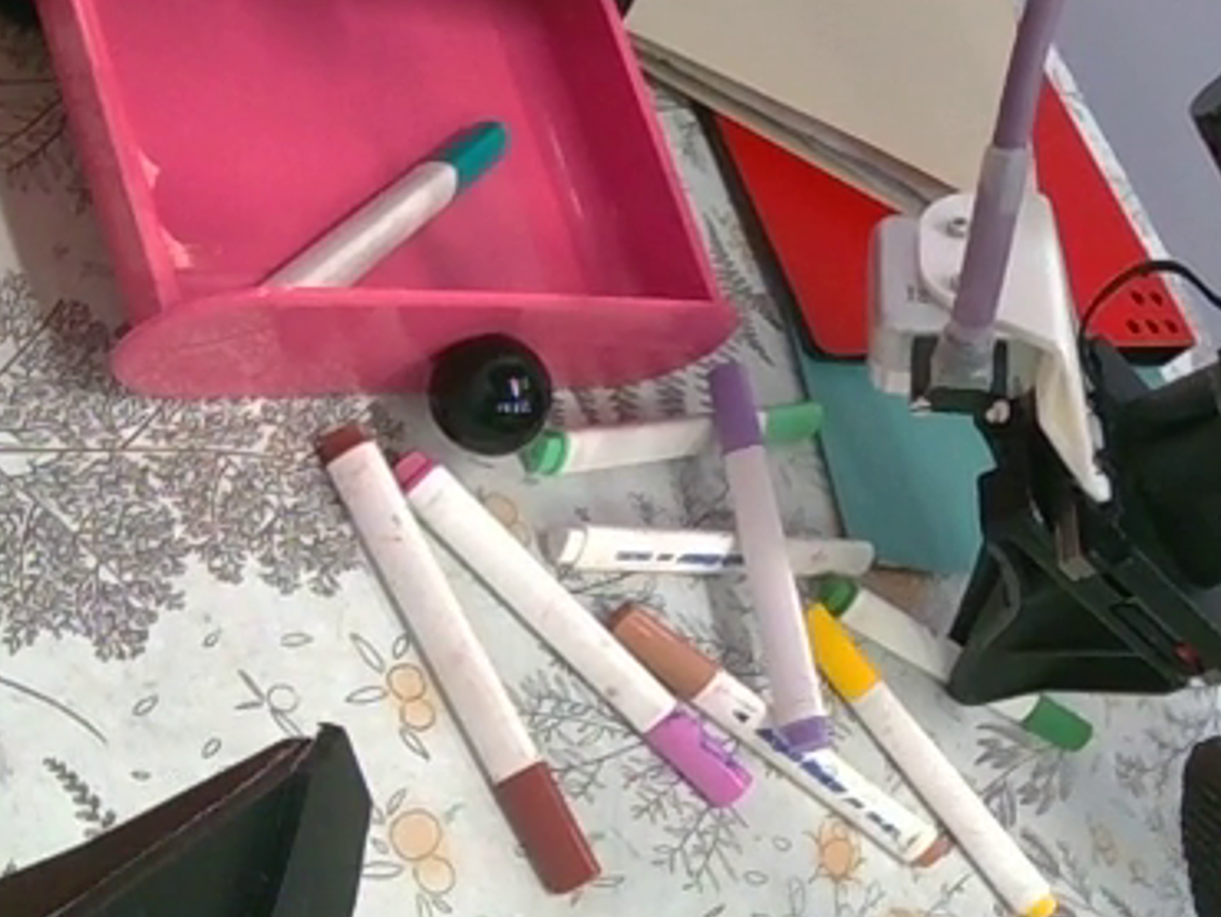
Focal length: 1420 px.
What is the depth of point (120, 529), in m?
0.298
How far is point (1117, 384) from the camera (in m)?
0.396
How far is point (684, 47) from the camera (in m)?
0.497
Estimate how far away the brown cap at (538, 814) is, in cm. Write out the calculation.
True span ≈ 3.1 cm
Edges: (515, 772), (580, 888)
Apparent span = √((580 - 515)² + (888 - 772)²) = 133 px
Depth = focal length · true span / apparent span = 1420 · 3.1 / 133 = 33.1 cm
